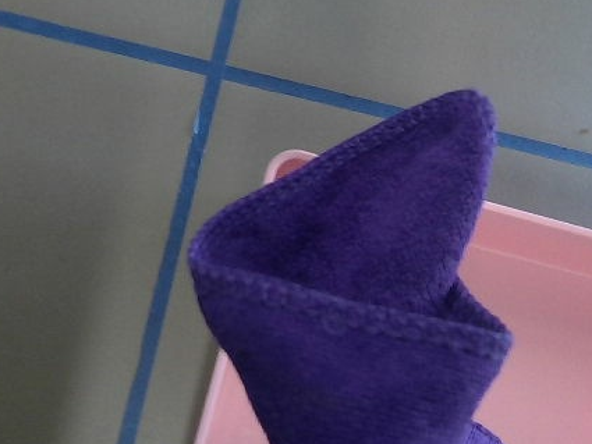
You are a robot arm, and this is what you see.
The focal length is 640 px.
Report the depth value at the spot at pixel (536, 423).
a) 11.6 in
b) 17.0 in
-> b
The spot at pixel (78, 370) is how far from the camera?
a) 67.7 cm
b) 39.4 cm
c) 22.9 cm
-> b
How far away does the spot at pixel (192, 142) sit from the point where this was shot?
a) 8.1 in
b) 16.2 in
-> b
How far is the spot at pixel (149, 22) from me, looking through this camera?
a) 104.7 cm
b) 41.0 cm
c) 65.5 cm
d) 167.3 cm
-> b
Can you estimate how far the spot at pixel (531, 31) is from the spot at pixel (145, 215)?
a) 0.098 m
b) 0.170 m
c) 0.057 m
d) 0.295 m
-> d
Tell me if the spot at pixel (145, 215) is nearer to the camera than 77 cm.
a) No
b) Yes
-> b
